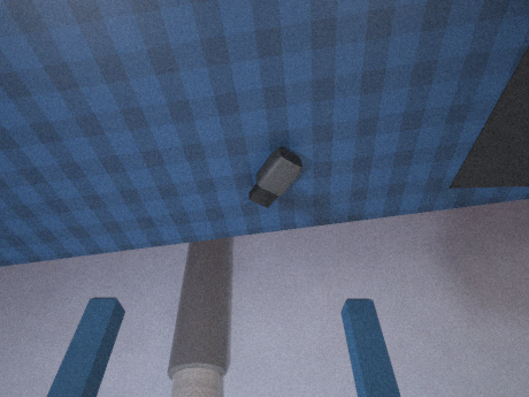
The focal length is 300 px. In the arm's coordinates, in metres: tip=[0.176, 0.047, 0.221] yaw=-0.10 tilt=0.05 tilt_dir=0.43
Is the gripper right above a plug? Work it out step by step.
Plug: pixel (275, 176)
Going straight down, the gripper lands at: (236, 139)
Offset right in the picture: about 0.026 m
Offset up in the picture: about -0.019 m
Picture right, in the arm's axes = (cos(yaw), sin(yaw)) = (cos(-0.10), sin(-0.10)) = (0.995, -0.100)
Picture up, in the arm's axes = (-sin(yaw), cos(yaw)) = (0.100, 0.995)
Move = offset right * picture right + offset up * picture up = 0.026 * (0.995, -0.100) + (-0.019) * (0.100, 0.995) = (0.024, -0.022) m
New position = tip + move = (0.176, 0.047) + (0.024, -0.022) = (0.200, 0.025) m
Length of the move = sqrt(0.024^2 + (-0.022)^2) = 0.033 m
Lined up (within 0.02 m)? 0.033 >= 0.02, so no
